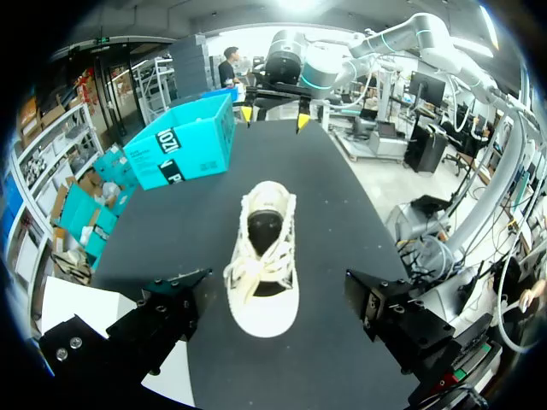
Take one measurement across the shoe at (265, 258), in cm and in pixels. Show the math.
Physical size ≈ 7.3 cm
Opposite edges: (232, 260), (293, 258)
Size in the image = √((293 − 232)² + (260 − 258)²) = 61 px
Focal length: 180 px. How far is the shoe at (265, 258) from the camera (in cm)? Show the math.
Distance from the camera = focal length × physical size ÷ size in the image = 180 × 7.3 ÷ 61 = 21.5 cm
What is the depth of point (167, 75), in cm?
243.7
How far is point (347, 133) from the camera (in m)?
2.158
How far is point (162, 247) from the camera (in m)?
0.310
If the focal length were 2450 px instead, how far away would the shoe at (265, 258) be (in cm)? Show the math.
Distance from the camera = focal length × physical size ÷ size in the image = 2450 × 7.3 ÷ 61 = 293.2 cm
